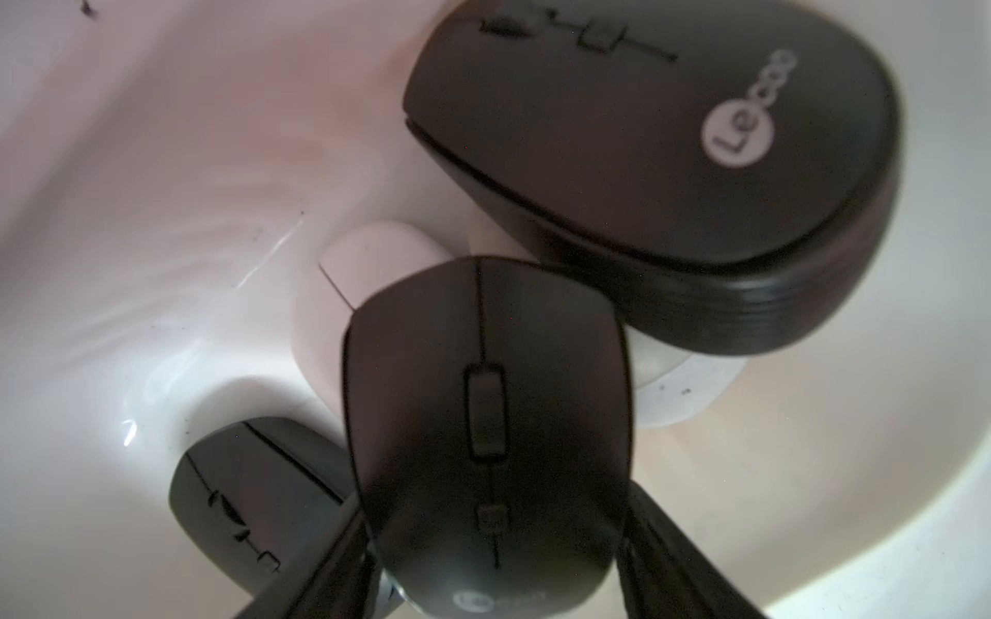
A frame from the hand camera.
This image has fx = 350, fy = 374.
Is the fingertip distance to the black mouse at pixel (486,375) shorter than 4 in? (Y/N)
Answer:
Y
